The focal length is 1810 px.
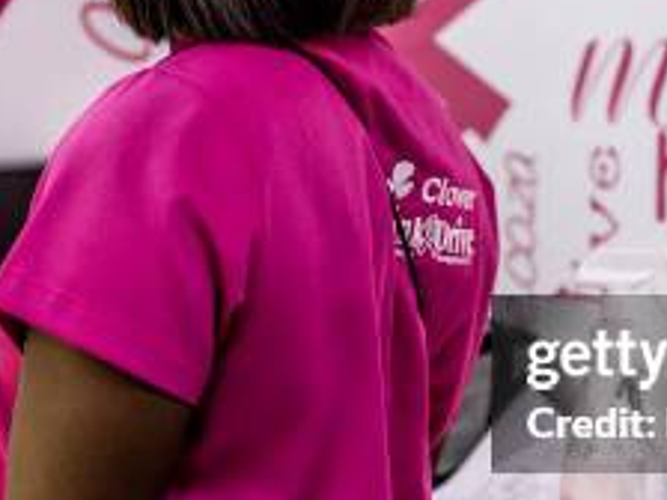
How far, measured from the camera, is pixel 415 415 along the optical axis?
51.9 inches

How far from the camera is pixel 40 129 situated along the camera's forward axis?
2915 millimetres

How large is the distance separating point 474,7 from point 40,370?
5.80ft

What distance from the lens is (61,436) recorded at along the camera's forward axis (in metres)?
1.13

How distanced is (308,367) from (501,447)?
1266 mm

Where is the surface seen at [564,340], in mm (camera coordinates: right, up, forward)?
(317, -124, 2496)

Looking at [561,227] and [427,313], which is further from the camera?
[561,227]

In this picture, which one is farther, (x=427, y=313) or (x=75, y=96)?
(x=75, y=96)

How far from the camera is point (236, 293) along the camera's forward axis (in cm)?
116

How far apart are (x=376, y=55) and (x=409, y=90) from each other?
4cm

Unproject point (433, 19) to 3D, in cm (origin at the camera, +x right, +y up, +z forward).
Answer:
(16, 37, 289)

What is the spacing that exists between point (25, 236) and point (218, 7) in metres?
0.20

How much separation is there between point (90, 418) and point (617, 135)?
1.58 m

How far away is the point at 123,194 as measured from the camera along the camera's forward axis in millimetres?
1144

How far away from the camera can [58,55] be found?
9.61 ft

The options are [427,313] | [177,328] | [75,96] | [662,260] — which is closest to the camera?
[177,328]

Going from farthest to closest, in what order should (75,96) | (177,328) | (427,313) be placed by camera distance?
(75,96) → (427,313) → (177,328)

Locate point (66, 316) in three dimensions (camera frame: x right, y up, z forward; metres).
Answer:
(-0.17, -0.04, 1.13)

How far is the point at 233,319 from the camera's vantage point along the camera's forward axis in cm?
117

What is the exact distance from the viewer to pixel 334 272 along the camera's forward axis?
1.19 m

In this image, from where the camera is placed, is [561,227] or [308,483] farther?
[561,227]

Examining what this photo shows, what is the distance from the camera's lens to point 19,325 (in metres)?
1.19

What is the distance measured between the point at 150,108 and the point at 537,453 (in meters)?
1.32
